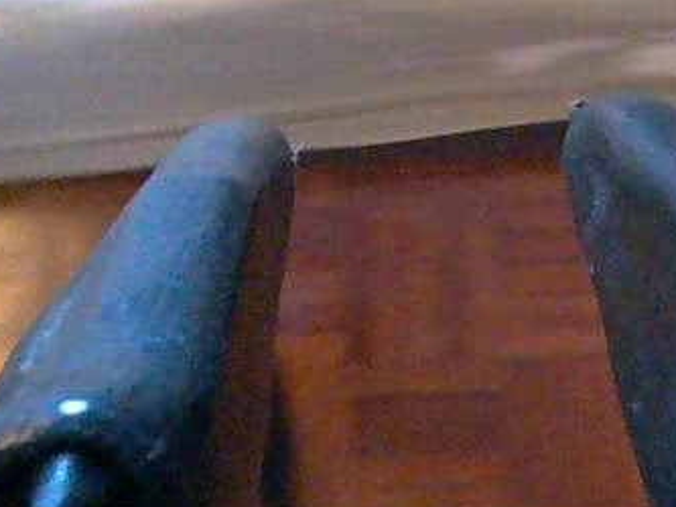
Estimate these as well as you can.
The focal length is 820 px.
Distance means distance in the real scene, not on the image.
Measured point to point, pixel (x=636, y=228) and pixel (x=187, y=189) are 41 mm apart.
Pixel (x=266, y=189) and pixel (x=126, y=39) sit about 250 mm from each other.
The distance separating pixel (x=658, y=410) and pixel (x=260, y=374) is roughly 36 mm.
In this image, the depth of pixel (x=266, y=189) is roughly 78 mm.
